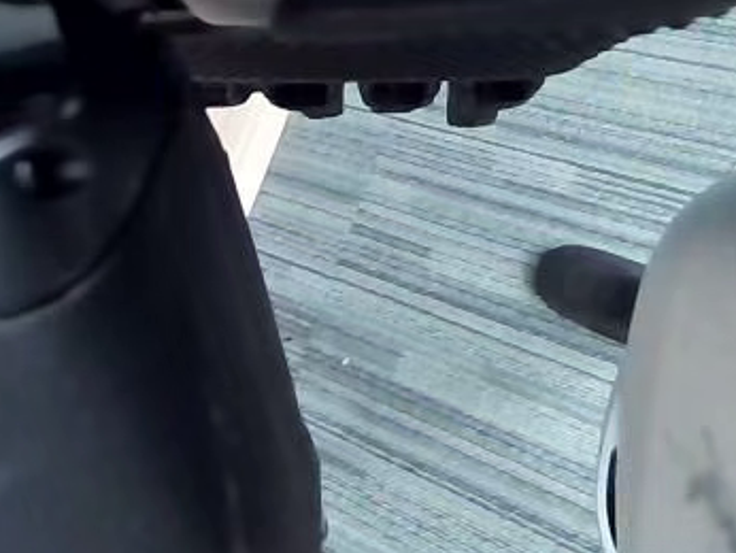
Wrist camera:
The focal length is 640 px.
[request] I need the actual distance from pixel [341, 424] to pixel [435, 339], not the on-screen one. (in centimetres) Roughly is fine. Use a full sentence.
[reply] From pixel [341, 424] to pixel [435, 339] it is 13 cm.
[request] Of pixel [209, 517] and pixel [711, 45], which lies nearer to the camera? Use a full sentence.
[reply] In the depth comparison of pixel [209, 517] and pixel [711, 45], the closer one is pixel [209, 517].
[request] In this photo, does pixel [558, 298] lie less than 95 cm from the point the shot was taken from?
[reply] Yes.
